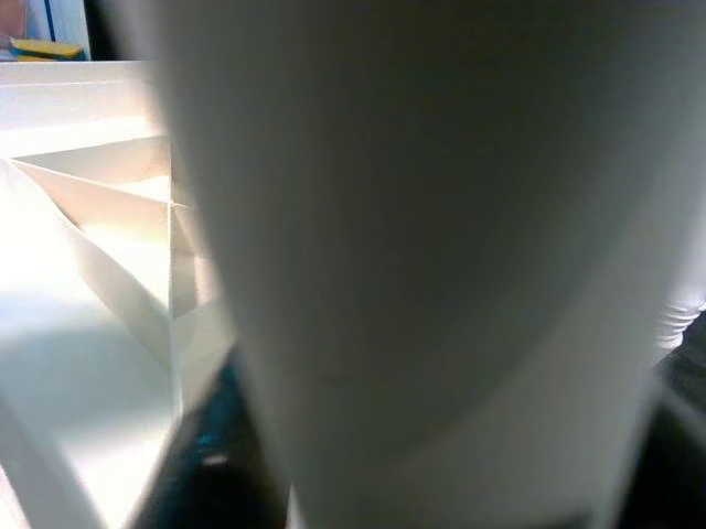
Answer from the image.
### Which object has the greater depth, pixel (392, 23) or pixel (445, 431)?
pixel (445, 431)

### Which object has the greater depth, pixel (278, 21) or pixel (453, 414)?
pixel (453, 414)

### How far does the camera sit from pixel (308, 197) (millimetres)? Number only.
63

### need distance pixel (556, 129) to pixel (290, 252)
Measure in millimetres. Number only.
41

